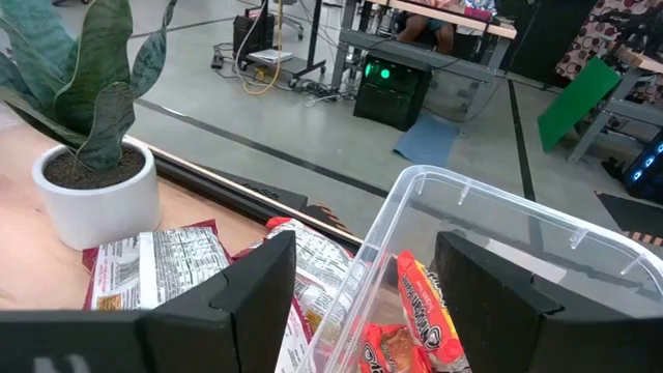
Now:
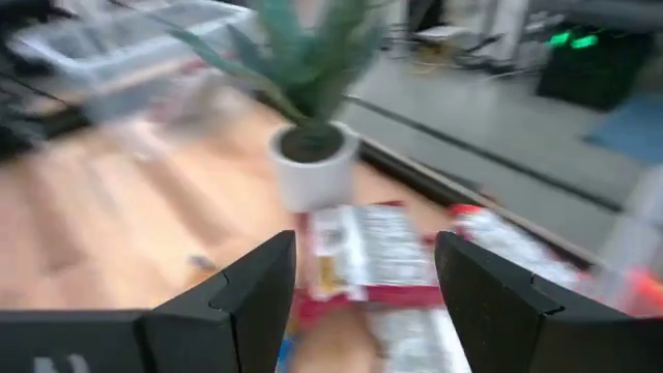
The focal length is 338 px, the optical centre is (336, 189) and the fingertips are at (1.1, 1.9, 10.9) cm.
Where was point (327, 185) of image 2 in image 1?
[122, 213]
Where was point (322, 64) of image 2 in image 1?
[91, 73]
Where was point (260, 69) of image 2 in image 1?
[5, 76]
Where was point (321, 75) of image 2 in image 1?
[92, 85]
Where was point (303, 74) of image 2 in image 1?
[64, 83]
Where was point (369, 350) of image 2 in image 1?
out of view
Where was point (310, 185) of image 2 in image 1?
[96, 215]
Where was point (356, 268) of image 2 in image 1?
[146, 303]
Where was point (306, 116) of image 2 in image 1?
[79, 133]
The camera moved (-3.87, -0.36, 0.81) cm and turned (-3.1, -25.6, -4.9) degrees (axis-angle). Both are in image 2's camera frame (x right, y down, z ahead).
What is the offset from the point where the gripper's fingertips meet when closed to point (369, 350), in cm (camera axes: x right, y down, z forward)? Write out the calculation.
Match in image 1: out of view, so can't triangulate
Depth by eye: about 27.4 cm
Right of the camera: about 2.7 cm
Down from the camera: about 13.2 cm
From the fingertips = (right, down, depth) - fingertips = (2.7, 13.2, 27.4) - (1.1, 1.9, 10.9) = (1.6, 11.3, 16.5) cm
Would closing now pinch that exact spot? no
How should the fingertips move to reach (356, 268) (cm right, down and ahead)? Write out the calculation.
Match in image 1: (146, 303)
Lens distortion: small
Without the rotation = (146, 303) rotated by (3.1, 25.6, 4.9) degrees = (308, 261)
Disparity in x = 308 - 356 = -48 px
Pixels from centre = 308 - 336 = -28 px
Depth = (focal length * move right - pixels from centre * move ahead) / disparity = (338 * (-3.87) - (-28) * 0.81) / (-48) = (-1308.06 - (-22.68)) / (-48) = -1285.38 / (-48) = 26.8 cm
Right of the camera = (x - centre x) * depth / focal length = (356 - 336) * 26.8 / 338 = 1.6 cm
Down from the camera = (y - centre y) * depth / focal length = (268 - 189) * 26.8 / 338 = 6.3 cm
From the fingertips = (right, down, depth) - fingertips = (1.6, 6.3, 26.8) - (1.1, 1.9, 10.9) = (0.5, 4.4, 15.9) cm
Would closing now pinch that exact spot? no
